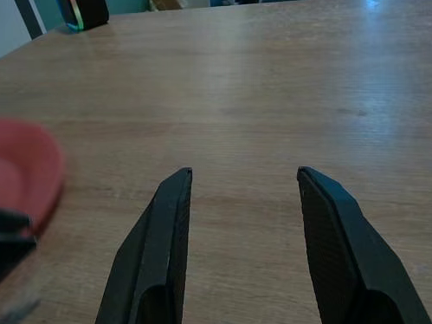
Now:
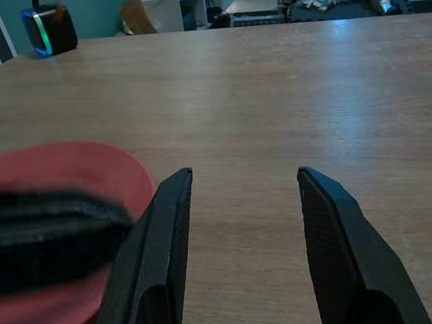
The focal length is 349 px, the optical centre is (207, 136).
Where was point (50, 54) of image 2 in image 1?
[82, 29]
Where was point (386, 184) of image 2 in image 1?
out of view
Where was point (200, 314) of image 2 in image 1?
[247, 293]
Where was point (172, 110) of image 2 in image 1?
[208, 85]
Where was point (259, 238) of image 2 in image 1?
hidden
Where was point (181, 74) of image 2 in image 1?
[215, 49]
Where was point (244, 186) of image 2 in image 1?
[288, 164]
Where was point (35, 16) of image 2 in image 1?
out of view
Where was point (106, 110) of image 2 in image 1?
[140, 84]
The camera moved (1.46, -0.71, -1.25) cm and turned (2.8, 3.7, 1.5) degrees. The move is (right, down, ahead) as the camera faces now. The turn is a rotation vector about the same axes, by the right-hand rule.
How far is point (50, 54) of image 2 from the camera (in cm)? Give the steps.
In image 1: (82, 29)
Lens distortion: small
Corrected for the turn = (82, 29) rotated by (-2.8, -3.7, -1.5) degrees = (55, 49)
Disparity in x = 55 − 50 = 5 px, too small to triangulate
Depth by eye ≈ 64.5 cm
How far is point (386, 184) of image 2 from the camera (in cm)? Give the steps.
In image 1: out of view, so can't triangulate
Depth by eye ≈ 24.2 cm
